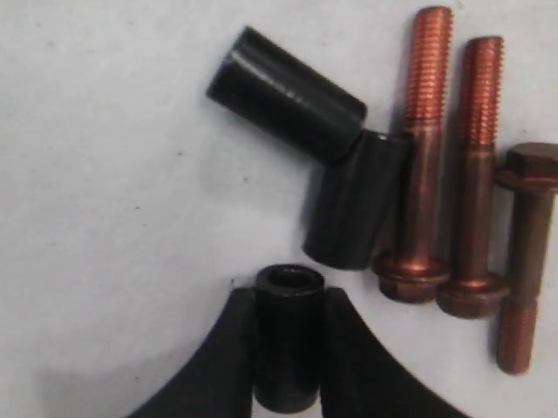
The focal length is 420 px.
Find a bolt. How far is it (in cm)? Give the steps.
Position in the image: (410, 273)
Edges: (410, 302), (414, 20)
Span in pixels = √((414 - 410)² + (302 - 20)²) = 282 px
True span ≈ 7.0 cm
Depth = focal length × true span / span in pixels = 420 × 7.0 / 282 = 10.4 cm
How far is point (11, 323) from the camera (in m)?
0.11
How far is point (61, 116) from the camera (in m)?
0.10
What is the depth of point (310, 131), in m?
0.09
